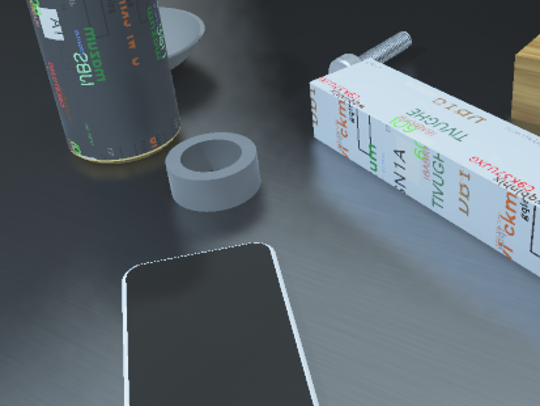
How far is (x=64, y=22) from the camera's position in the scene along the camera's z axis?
15.87 inches

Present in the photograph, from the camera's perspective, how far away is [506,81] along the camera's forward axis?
1.593 ft

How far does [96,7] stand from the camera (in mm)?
398

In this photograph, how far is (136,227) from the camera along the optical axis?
1.313 feet

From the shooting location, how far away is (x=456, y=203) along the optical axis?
1.194ft

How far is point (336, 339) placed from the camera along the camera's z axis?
0.320 meters
